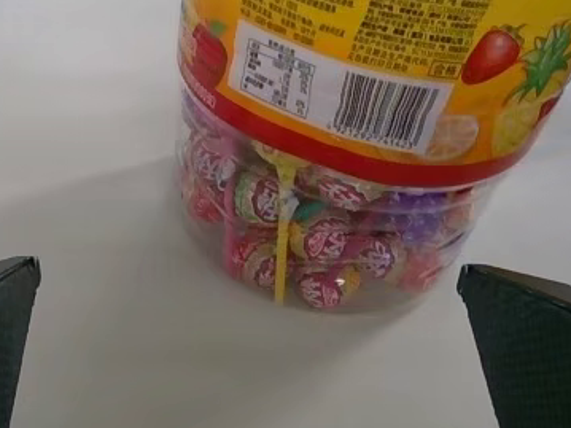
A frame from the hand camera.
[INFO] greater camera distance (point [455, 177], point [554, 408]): point [455, 177]
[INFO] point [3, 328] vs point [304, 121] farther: point [304, 121]
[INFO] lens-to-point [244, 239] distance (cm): 20
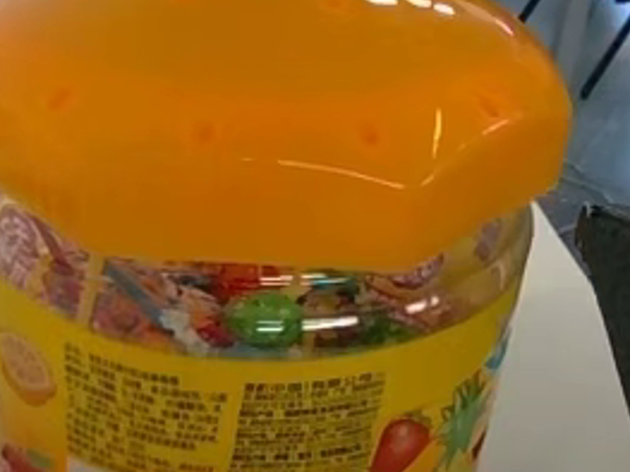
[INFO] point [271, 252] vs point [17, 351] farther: point [17, 351]
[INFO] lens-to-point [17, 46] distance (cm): 17
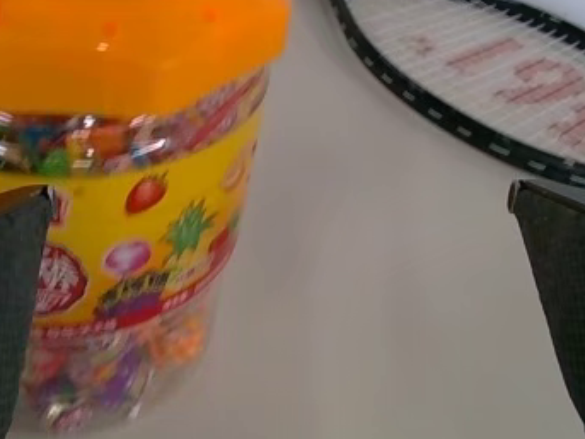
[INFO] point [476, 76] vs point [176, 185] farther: point [476, 76]
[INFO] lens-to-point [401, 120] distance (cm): 46
